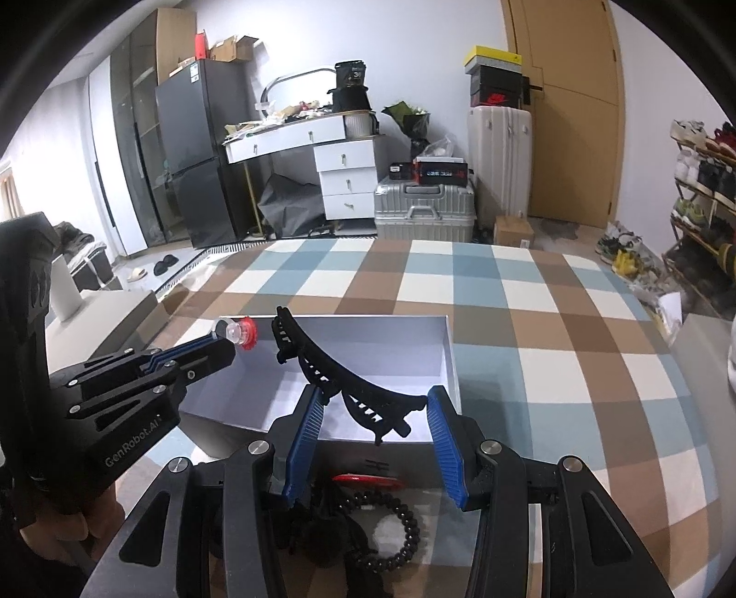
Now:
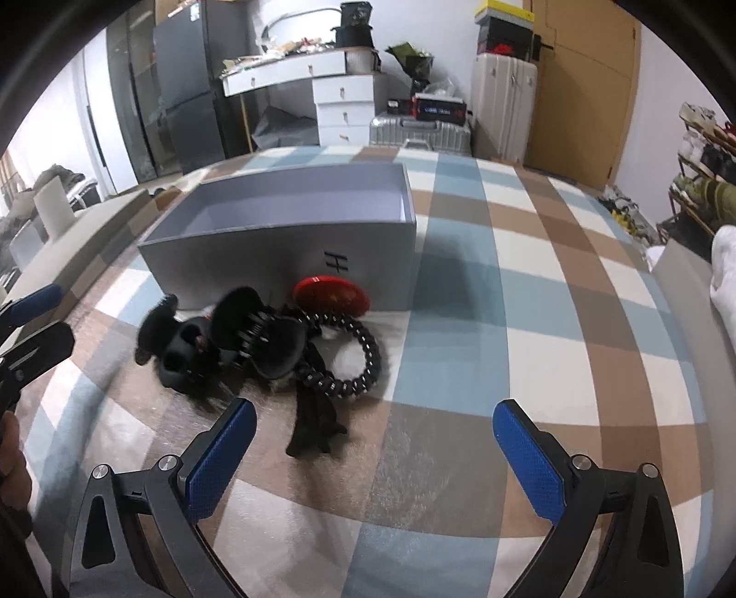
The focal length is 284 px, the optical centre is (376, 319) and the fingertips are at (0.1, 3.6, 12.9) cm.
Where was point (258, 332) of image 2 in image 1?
[307, 534]
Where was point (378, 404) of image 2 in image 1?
[418, 567]
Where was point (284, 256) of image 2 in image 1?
[324, 453]
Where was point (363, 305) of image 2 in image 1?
[400, 487]
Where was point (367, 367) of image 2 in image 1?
[407, 540]
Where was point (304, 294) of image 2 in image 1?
[345, 484]
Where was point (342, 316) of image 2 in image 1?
[380, 495]
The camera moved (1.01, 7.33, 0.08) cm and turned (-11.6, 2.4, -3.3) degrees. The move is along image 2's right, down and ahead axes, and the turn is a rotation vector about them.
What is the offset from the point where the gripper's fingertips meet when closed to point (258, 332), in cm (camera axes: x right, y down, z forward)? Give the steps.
Same point in image 1: (307, 534)
Lens distortion: too large to triangulate
Depth ≈ 12.3 cm
Right of the camera ≈ -5.4 cm
Down from the camera ≈ 0.6 cm
Offset = (right, down, depth) - fingertips = (-5.4, 0.6, 12.3) - (0.1, 3.6, 12.9) = (-5.5, -3.0, -0.6) cm
Would closing now pinch that exact spot? no
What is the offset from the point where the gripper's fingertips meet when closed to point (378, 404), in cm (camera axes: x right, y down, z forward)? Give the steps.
Same point in image 1: (418, 567)
Lens distortion: too large to triangulate
Depth ≈ 14.0 cm
Right of the camera = (x - centre x) × depth / focal length = (378 - 376) × 14.0 / 284 = 0.1 cm
Down from the camera = (y - centre y) × depth / focal length = (404 - 319) × 14.0 / 284 = 4.2 cm
Offset = (right, down, depth) - fingertips = (0.1, 4.2, 14.0) - (0.1, 3.6, 12.9) = (0.0, 0.6, 1.1) cm
Would closing now pinch that exact spot? maybe
